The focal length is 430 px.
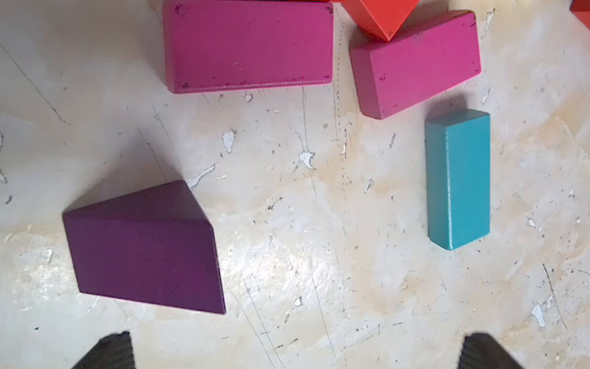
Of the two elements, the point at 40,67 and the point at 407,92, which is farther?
the point at 407,92

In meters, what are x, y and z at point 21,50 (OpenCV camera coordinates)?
(-0.084, -0.039, 0.126)

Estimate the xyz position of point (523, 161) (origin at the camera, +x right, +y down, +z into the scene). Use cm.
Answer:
(13.3, -1.5, 25.1)

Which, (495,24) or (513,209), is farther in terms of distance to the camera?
(513,209)

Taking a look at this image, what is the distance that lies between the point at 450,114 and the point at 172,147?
0.447 ft

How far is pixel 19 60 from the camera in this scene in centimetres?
12.6

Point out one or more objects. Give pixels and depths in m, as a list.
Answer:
- purple triangle [144,249]: 0.136 m

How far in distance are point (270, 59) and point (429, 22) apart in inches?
3.19

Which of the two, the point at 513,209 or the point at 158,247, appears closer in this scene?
the point at 158,247

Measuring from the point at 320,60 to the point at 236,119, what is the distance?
0.039 meters

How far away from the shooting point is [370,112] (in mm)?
182

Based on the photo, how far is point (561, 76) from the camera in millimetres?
248

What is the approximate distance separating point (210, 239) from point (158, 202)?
0.089 feet

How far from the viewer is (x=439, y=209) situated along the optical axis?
0.708 ft

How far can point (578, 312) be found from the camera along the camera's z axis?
32.3 cm

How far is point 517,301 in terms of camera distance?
0.284m

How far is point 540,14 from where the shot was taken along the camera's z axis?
0.741 ft

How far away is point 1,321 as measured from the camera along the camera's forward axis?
14.7 cm
